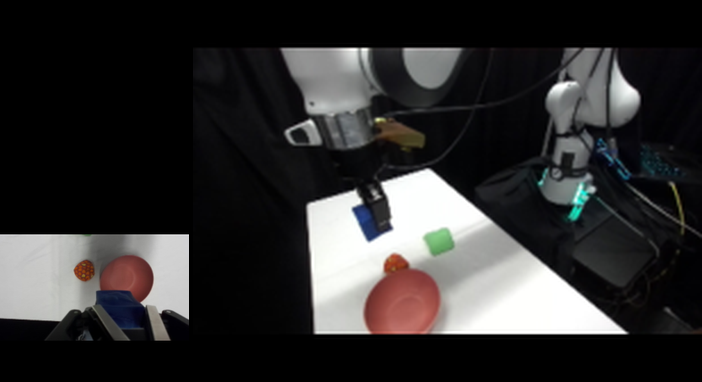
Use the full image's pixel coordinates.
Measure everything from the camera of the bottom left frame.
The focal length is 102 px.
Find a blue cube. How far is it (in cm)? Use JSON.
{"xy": [119, 308], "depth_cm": 11.8}
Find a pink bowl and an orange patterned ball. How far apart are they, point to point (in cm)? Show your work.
Pink bowl: at (127, 277), depth ≈ 38.8 cm
Orange patterned ball: at (84, 270), depth ≈ 33.0 cm
Gap across the image ≈ 15.8 cm
Depth gap = 38.8 − 33.0 = 5.8 cm
Straight-line distance = √(gap across the image² + depth gap²) = √(15.8² + 5.8²) = 16.8 cm
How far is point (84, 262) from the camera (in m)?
0.344
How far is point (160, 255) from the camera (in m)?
0.374
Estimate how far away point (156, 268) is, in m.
0.387
